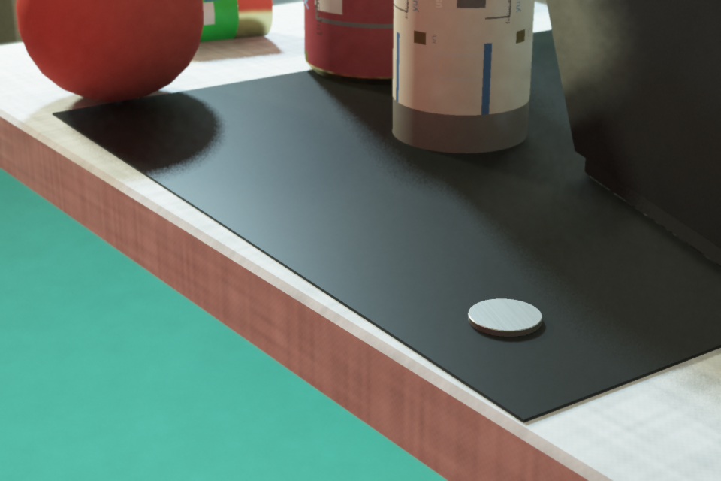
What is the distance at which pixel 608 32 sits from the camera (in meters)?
0.389

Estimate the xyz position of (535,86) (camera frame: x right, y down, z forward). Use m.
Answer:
(0.080, -0.070, 0.563)

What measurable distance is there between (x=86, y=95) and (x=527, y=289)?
0.242 m

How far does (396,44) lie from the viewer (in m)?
0.479

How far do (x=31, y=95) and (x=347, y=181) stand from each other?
182mm

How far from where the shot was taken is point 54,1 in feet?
1.633

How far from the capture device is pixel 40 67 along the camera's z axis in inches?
20.51

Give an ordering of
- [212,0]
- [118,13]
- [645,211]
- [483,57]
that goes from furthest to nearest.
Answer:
1. [212,0]
2. [118,13]
3. [483,57]
4. [645,211]

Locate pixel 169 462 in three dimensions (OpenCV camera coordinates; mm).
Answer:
(-257, 298, 1671)

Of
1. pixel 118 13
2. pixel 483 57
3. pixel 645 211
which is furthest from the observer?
pixel 118 13

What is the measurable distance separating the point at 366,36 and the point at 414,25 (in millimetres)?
90

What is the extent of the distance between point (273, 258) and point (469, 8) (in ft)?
0.435

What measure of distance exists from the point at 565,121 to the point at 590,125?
3.32 inches

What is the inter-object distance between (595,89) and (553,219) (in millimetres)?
46

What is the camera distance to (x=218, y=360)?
1.939 m

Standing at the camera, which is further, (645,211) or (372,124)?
(372,124)

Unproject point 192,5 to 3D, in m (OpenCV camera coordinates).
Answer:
(-0.070, -0.098, 0.519)

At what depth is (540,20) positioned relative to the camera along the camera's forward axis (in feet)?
2.270

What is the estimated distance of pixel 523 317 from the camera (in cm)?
33.9

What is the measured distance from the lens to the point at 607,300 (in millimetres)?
354

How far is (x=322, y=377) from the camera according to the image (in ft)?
1.177

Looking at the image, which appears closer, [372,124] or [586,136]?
[586,136]
